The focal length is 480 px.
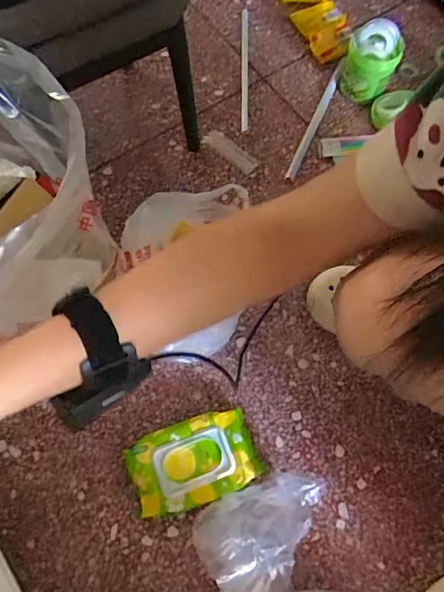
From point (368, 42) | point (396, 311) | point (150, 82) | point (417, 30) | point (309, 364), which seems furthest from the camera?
point (417, 30)

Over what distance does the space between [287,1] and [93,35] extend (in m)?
0.74

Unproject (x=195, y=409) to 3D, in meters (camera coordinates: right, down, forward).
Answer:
(-0.039, 0.165, 0.693)

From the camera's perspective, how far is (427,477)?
66.7cm

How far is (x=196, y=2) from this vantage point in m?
1.09

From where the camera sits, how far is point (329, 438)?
2.230 feet

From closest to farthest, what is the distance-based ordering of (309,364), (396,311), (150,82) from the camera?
(396,311) → (309,364) → (150,82)

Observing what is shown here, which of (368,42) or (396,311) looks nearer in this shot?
(396,311)

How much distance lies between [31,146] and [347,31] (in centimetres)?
92.1

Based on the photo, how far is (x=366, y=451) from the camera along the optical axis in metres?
0.68

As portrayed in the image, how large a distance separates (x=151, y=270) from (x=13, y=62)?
184mm

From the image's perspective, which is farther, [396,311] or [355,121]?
[355,121]

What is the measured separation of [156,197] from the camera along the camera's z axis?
0.66 metres

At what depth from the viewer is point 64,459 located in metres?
0.66

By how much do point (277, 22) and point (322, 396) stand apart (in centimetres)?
86.9

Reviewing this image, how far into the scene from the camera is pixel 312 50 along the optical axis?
1.03 m

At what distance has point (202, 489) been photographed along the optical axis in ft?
1.98

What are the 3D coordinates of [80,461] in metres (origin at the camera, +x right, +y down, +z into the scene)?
(-0.196, 0.229, 0.658)

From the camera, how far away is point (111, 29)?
1.881 feet

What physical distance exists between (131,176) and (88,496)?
53.1cm

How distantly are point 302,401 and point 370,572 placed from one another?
9.10 inches

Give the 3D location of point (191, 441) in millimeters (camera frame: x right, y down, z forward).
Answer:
(-40, 191, 628)

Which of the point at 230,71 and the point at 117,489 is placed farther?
the point at 230,71
